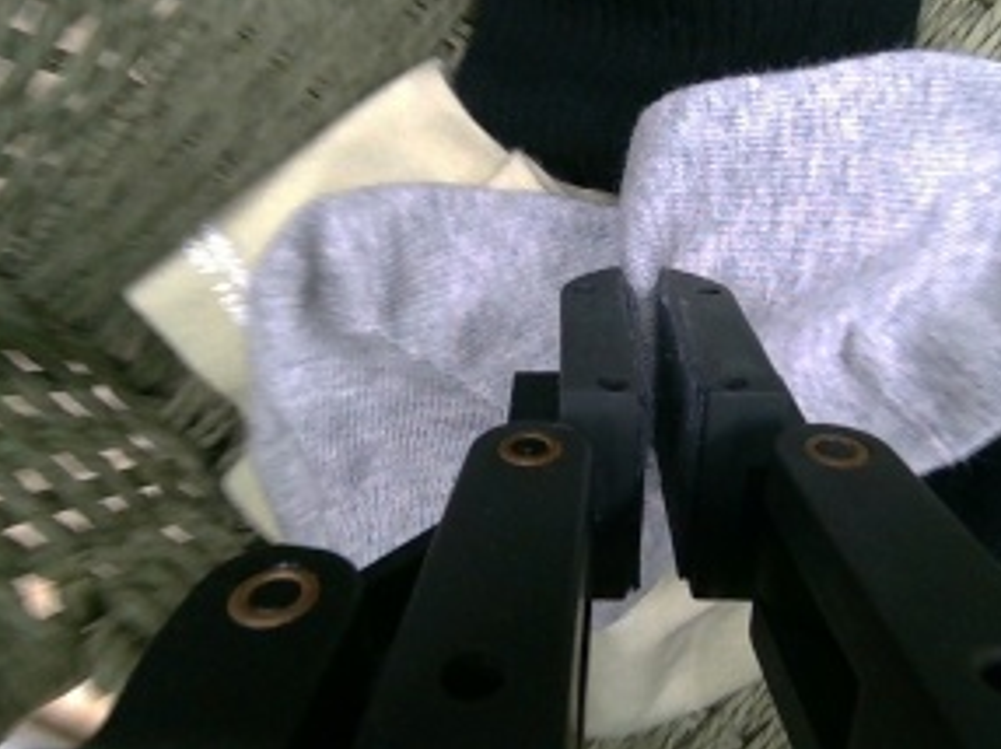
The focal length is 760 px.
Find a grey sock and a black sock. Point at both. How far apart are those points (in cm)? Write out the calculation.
Grey sock: at (897, 229), depth ~ 13.2 cm
Black sock: at (684, 1), depth ~ 13.4 cm
Gap across the image ~ 5.5 cm
Depth gap = 13.4 - 13.2 = 0.2 cm
Total distance = sqrt(gap across the image**2 + depth gap**2) = sqrt(5.5**2 + 0.2**2) = 5.5 cm
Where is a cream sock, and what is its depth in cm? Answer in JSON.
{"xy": [372, 145], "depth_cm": 15.0}
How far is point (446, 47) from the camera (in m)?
0.163
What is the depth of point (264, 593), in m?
0.062
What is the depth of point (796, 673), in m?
0.073
